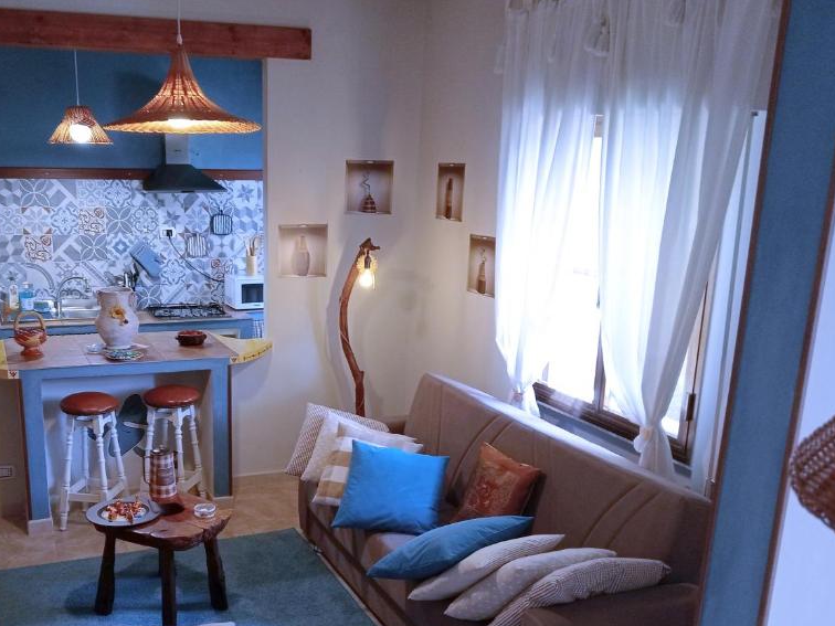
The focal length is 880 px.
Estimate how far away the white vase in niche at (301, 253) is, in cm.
556.6
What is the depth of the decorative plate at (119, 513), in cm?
386.5
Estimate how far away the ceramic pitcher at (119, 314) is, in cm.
502.7
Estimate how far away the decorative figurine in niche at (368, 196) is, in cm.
560.2
